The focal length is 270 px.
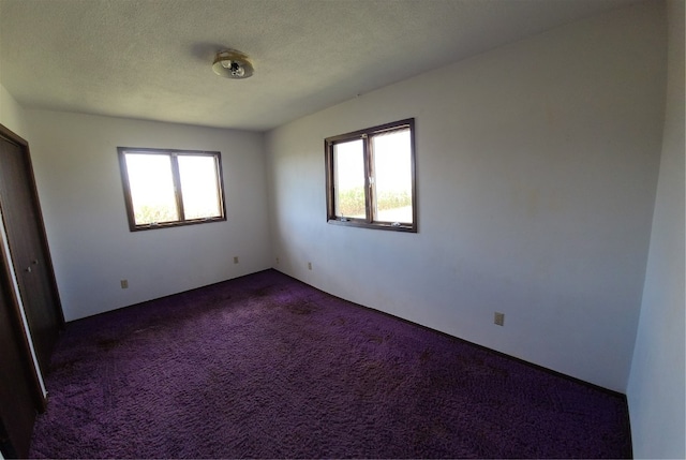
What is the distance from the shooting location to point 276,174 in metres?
4.43

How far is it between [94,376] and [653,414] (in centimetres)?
353

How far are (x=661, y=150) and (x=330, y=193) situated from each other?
2774 millimetres

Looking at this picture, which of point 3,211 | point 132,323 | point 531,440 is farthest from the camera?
point 132,323

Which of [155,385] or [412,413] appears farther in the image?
[155,385]

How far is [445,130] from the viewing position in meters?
2.33

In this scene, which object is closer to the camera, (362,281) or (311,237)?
(362,281)

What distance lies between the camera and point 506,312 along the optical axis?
7.13 ft

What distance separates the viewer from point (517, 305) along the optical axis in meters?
2.11

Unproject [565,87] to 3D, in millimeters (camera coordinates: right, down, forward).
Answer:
(1430, -917, 1754)

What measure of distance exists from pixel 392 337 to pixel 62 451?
2342mm

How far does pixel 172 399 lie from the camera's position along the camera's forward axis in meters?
1.93

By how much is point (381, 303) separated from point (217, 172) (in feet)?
10.3

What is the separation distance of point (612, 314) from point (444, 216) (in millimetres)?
1260

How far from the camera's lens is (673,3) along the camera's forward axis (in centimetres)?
132

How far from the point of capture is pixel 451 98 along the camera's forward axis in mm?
2258

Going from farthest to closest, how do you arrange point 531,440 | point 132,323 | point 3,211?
point 132,323 > point 3,211 > point 531,440

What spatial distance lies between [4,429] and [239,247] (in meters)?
3.21

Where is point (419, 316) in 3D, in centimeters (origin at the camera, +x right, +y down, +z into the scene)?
(77, 88, 275)

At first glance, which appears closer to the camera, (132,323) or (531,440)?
(531,440)

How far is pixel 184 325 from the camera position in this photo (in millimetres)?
3006

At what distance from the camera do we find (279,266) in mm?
4777

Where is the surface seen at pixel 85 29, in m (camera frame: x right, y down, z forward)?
(-1.47, -1.14, 1.55)
